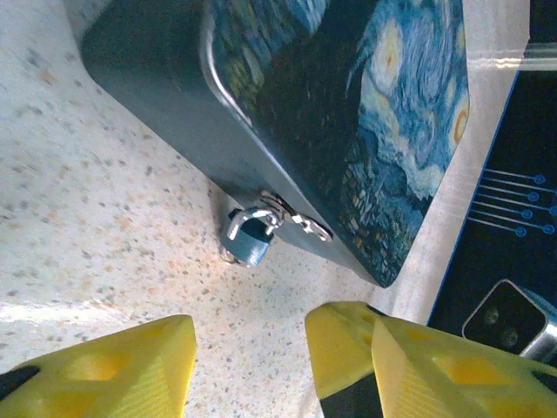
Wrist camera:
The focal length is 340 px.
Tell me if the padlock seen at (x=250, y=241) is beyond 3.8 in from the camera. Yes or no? Yes.
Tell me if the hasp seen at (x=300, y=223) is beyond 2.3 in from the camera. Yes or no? Yes.
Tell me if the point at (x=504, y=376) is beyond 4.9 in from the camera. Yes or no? No.
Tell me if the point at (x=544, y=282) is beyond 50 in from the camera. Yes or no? No.
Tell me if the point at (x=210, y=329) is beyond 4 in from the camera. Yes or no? Yes.
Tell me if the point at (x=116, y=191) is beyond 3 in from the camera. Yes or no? Yes.
